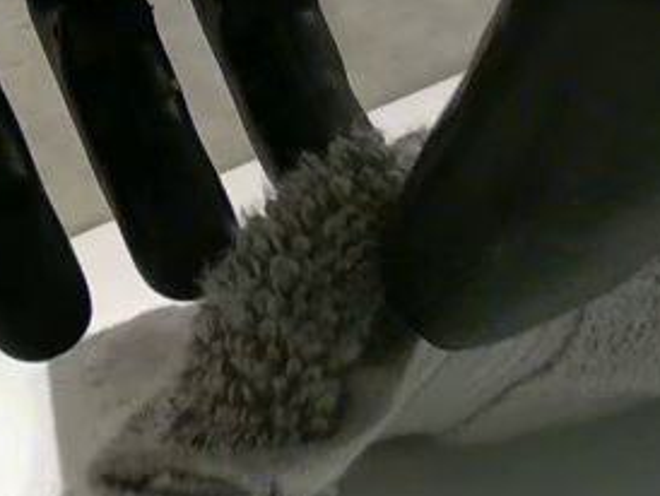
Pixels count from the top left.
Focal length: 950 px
| the spot at (398, 465) depth from viewpoint | 12.1 inches |
| nearer of the spot at (121, 292) and the spot at (432, 446) | the spot at (432, 446) |
| closer one (the spot at (80, 150), the spot at (427, 80)) | the spot at (80, 150) |
| the spot at (239, 148) distance from lens | 27.7 inches |
| the spot at (429, 109) observed depth | 28.1 inches |
| measured distance the spot at (427, 80) to the spot at (80, 150) | 10.9 inches |
